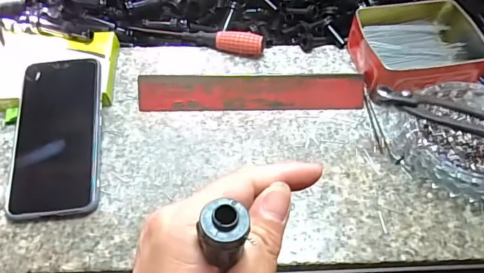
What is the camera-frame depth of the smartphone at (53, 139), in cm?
37.4
